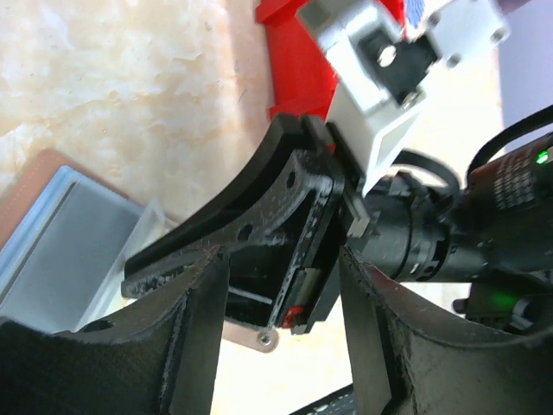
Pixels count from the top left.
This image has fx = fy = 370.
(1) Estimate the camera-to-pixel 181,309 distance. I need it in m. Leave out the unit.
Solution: 0.086
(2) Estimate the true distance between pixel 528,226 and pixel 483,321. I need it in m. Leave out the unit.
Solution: 0.090
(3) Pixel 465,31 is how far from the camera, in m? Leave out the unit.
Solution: 0.121
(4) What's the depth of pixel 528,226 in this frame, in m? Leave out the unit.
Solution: 0.147
